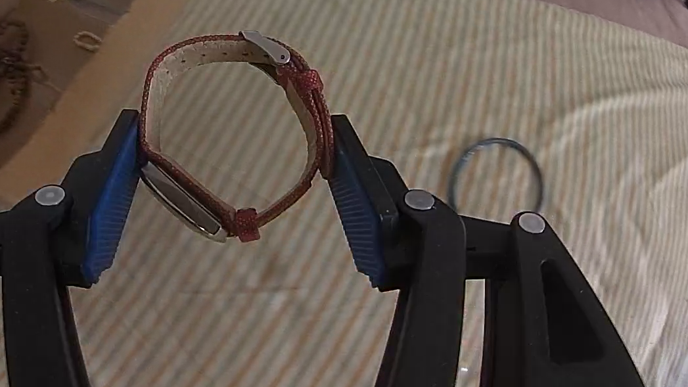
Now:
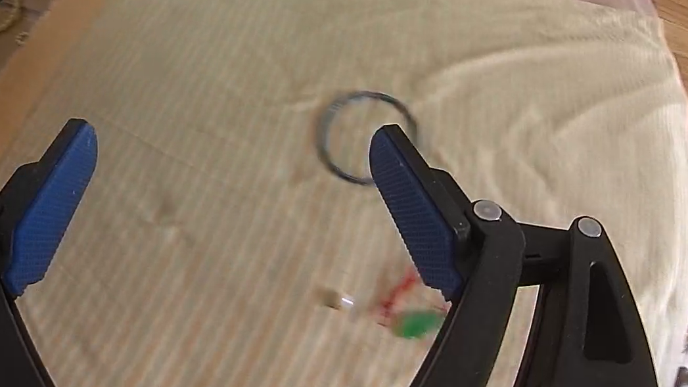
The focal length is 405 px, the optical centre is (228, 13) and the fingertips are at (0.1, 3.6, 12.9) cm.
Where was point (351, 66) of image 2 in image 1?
[479, 105]
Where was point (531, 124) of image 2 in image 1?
[635, 178]
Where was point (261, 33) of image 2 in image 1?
[381, 57]
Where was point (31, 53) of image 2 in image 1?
[100, 61]
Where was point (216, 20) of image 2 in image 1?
[327, 35]
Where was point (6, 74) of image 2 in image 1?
[72, 89]
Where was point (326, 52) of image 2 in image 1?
[453, 87]
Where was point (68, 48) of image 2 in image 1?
[143, 56]
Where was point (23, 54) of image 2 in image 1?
[93, 64]
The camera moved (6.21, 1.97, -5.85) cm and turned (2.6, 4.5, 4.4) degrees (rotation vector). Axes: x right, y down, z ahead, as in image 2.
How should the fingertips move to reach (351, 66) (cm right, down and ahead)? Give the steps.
Match in image 1: (479, 105)
Lens distortion: too large to triangulate
Estimated depth: about 30.1 cm
Right of the camera: about 9.5 cm
Down from the camera: about 4.1 cm
From the fingertips = (right, down, depth) - fingertips = (9.5, 4.1, 30.1) - (0.1, 3.6, 12.9) = (9.4, 0.5, 17.2) cm
Would the fingertips close on that exact spot? no
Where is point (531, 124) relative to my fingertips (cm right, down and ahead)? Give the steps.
Match in image 1: (635, 178)
Lens distortion: too large to triangulate
Estimated depth: about 23.5 cm
Right of the camera: about 22.9 cm
Down from the camera: about 8.4 cm
From the fingertips = (right, down, depth) - fingertips = (22.9, 8.4, 23.5) - (0.1, 3.6, 12.9) = (22.8, 4.8, 10.6) cm
Would the fingertips close on that exact spot? no
